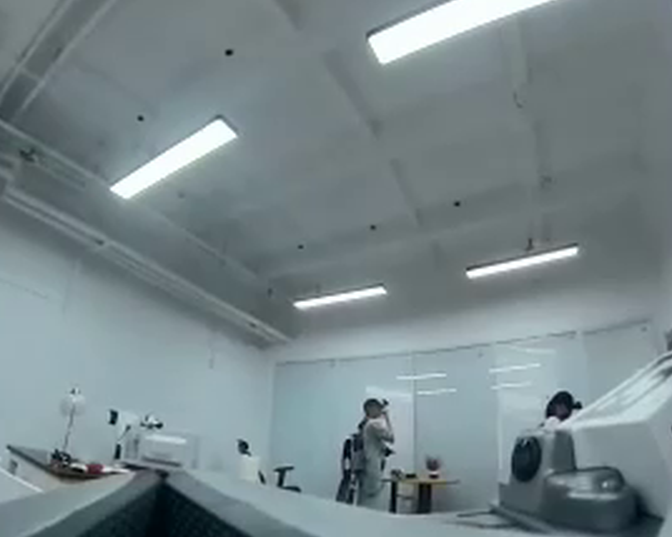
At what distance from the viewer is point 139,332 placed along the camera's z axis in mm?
4028

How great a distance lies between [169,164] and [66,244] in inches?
73.71

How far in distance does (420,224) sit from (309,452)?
3543mm

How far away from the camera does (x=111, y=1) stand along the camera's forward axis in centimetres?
188.2

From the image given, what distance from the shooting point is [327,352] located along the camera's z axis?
6139 mm

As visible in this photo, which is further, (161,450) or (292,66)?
(292,66)

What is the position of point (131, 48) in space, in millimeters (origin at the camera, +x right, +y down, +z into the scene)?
(-1415, -1770, 2439)

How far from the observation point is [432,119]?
3.681m

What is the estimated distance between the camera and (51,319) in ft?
9.760

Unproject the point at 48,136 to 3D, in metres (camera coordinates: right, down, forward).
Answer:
(-2.736, -1.438, 2.964)

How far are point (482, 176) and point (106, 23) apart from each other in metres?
4.026

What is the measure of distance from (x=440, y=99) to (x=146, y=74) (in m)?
2.529

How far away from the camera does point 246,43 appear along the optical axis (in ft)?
8.771

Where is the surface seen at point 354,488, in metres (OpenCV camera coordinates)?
(0.357, 2.384, 4.048)

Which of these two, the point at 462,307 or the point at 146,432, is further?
the point at 462,307

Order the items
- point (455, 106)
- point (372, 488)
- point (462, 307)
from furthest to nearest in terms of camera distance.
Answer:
point (462, 307) → point (372, 488) → point (455, 106)

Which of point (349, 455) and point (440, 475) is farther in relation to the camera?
point (440, 475)

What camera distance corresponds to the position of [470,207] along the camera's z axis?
5.082 meters

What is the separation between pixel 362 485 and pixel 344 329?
8.616 ft

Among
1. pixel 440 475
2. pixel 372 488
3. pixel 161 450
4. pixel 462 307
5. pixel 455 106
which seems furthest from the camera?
pixel 462 307

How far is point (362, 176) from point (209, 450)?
4.045 meters

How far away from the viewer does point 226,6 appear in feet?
7.738

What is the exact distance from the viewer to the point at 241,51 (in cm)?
272.5
